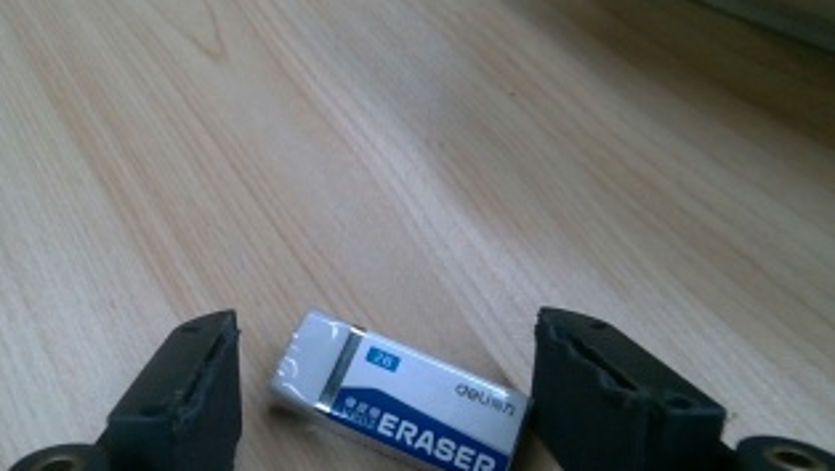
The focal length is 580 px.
<question>Any idea how wide the eraser is?</question>
<answer>about 0.7 inches</answer>
<question>So how far away from us is the eraser in this picture?</question>
<answer>about 4.0 inches</answer>
<question>Roughly how long would you say the eraser is?</question>
<answer>about 1.7 inches</answer>
